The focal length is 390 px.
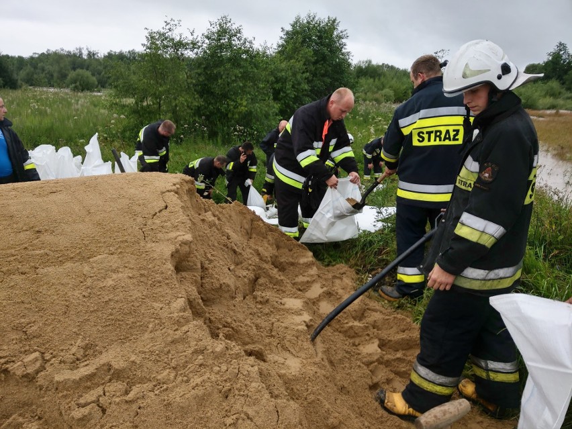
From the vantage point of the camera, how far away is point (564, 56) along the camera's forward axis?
30.4 m

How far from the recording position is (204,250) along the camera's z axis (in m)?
2.66

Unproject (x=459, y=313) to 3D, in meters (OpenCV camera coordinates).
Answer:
(0.99, 0.56, 2.24)

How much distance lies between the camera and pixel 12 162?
15.4 feet

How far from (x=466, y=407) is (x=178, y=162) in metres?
8.09

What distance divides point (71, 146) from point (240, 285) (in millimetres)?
8660

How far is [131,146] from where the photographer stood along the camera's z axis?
995 cm

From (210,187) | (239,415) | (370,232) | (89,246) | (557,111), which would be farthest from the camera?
(557,111)

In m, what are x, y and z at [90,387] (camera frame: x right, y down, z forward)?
(-0.82, 0.73, 1.65)

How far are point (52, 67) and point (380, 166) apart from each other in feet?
149

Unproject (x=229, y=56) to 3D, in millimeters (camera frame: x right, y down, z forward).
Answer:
(-1656, -4626, 11438)

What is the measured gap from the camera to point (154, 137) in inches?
275

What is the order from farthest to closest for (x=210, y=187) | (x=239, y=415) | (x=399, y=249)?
(x=210, y=187) > (x=399, y=249) > (x=239, y=415)

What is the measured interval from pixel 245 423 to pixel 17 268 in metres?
1.39

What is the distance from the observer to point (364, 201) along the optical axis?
435 centimetres

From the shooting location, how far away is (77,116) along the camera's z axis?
10914 mm

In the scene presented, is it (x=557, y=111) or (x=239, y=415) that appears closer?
(x=239, y=415)

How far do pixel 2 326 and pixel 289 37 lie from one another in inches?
799

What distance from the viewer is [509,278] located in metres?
2.18

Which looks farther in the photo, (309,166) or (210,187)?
(210,187)

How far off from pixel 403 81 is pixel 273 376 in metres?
28.2

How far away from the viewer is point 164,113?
35.3 ft

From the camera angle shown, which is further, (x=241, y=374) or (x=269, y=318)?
(x=269, y=318)
